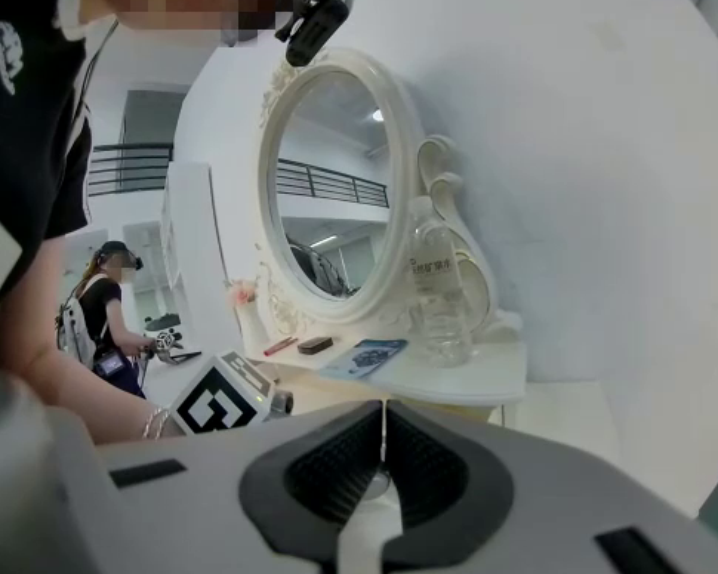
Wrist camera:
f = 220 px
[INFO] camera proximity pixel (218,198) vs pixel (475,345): Pixel (475,345)
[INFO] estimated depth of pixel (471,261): 11.6 inches
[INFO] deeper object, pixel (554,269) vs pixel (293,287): Pixel (293,287)
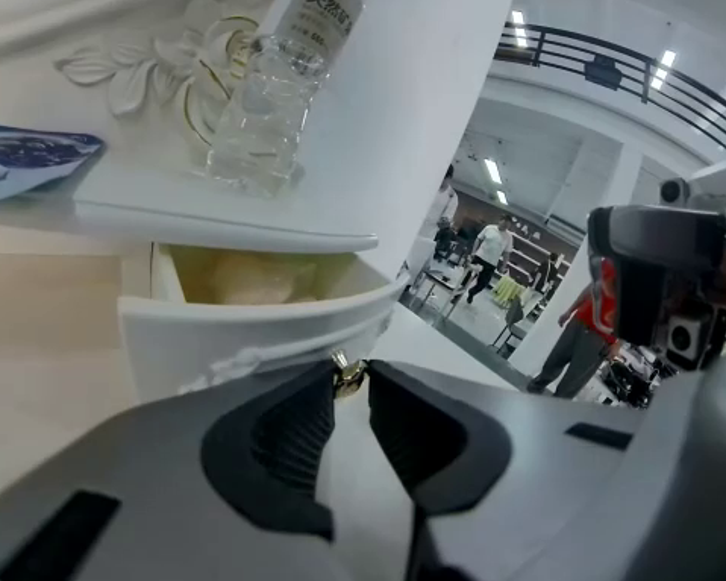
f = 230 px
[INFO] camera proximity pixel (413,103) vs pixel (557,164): Pixel (413,103)
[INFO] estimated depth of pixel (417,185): 21.4 inches
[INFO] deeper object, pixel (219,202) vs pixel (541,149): Pixel (541,149)
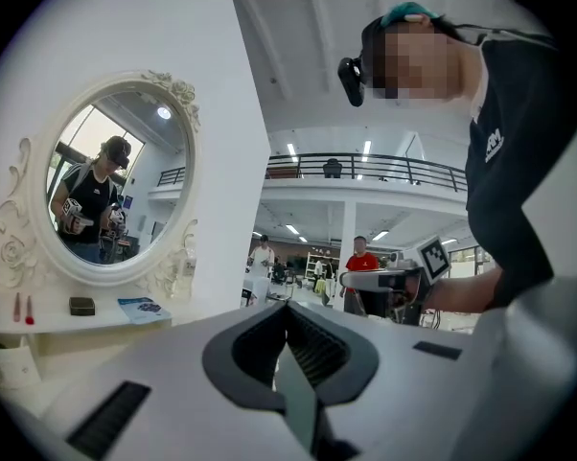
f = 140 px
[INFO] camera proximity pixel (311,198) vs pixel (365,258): Pixel (365,258)
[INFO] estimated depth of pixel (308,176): 141.0 inches
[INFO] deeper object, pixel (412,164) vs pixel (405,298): Pixel (412,164)
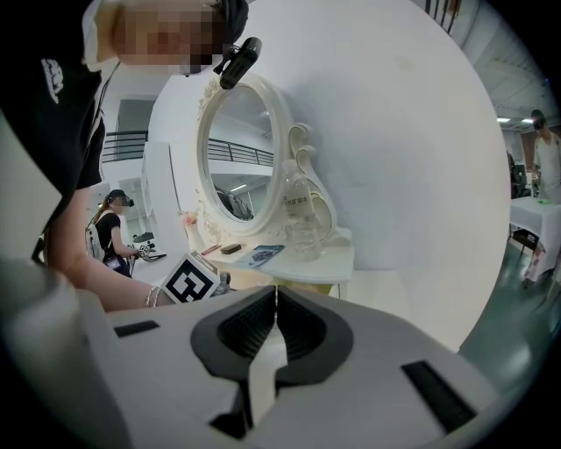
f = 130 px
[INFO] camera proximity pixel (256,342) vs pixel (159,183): Pixel (256,342)
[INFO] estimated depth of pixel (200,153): 22.4 inches
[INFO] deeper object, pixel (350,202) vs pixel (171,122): Pixel (171,122)
